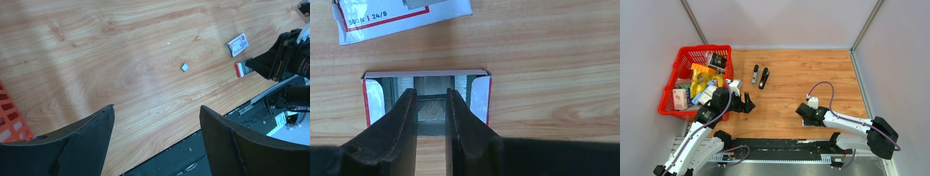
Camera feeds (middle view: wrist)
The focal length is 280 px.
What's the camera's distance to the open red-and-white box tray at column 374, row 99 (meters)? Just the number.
0.152

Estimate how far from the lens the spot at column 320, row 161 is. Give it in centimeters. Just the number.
3.2

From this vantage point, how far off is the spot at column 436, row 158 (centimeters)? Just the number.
18.6

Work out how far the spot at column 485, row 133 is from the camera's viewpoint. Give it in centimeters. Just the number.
9.1

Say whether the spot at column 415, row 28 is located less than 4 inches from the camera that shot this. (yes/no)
no

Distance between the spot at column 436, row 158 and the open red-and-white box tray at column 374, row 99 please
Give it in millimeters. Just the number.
60

